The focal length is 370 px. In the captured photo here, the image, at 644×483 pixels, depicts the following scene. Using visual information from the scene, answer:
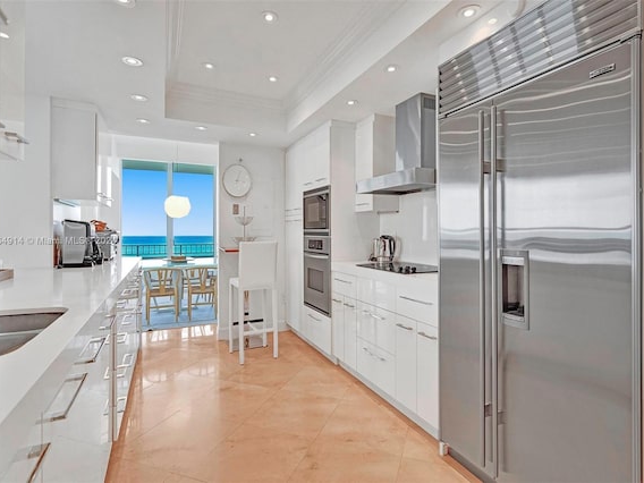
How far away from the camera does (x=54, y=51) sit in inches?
86.7

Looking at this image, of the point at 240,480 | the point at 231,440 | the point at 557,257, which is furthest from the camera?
the point at 231,440

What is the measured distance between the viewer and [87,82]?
2660 millimetres

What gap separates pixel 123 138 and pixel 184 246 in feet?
7.04

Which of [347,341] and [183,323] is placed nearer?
[347,341]

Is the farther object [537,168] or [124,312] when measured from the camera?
[124,312]

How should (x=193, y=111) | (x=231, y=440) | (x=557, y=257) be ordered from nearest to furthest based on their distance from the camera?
(x=557, y=257) < (x=231, y=440) < (x=193, y=111)

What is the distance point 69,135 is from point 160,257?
14.3 feet

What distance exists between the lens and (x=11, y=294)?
182 cm

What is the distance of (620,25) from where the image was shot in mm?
1237

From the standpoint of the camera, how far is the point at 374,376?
285cm

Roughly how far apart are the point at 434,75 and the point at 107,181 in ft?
10.2

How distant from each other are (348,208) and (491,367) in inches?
89.6

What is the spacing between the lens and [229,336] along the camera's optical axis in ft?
13.4

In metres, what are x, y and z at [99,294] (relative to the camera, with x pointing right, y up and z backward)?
(-1.06, -0.25, -1.80)

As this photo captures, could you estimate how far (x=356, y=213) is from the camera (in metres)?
3.79

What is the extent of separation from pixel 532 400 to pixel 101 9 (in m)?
2.67

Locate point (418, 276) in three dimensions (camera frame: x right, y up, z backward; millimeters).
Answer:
(660, -234, -2492)

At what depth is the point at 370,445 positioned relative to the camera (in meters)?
2.19

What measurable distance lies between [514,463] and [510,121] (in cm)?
155

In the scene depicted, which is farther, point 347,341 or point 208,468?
point 347,341

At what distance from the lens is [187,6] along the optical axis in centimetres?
239

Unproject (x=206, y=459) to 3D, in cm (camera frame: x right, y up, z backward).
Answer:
(-63, -121, -207)
